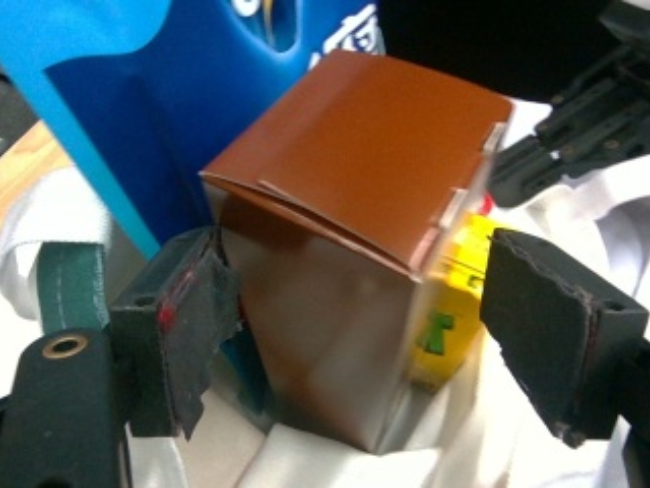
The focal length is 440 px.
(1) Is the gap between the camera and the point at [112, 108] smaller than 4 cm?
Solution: No.
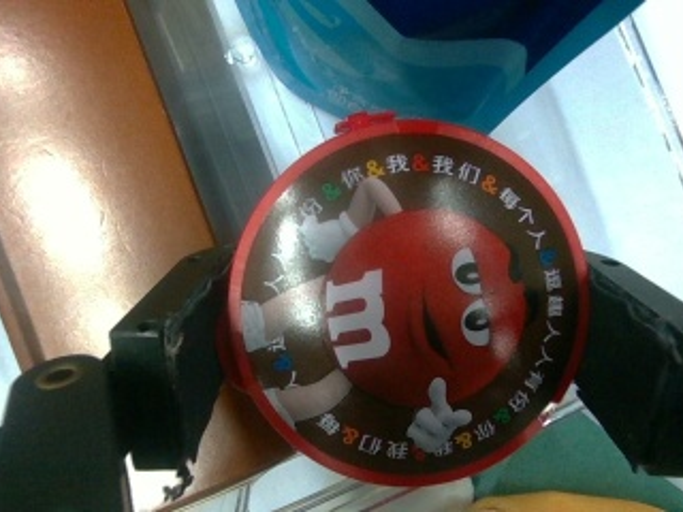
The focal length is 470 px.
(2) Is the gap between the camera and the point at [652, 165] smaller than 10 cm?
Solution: No.
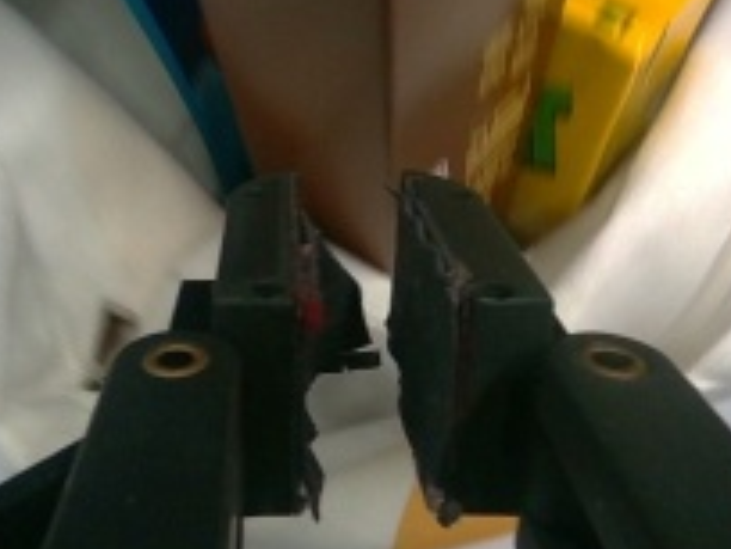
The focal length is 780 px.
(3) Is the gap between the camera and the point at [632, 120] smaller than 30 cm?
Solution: Yes.
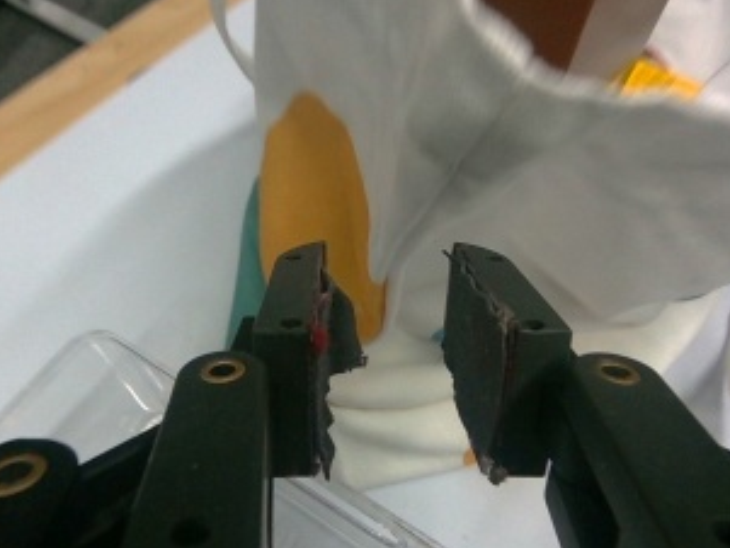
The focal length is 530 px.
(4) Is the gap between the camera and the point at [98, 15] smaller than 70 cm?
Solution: No.
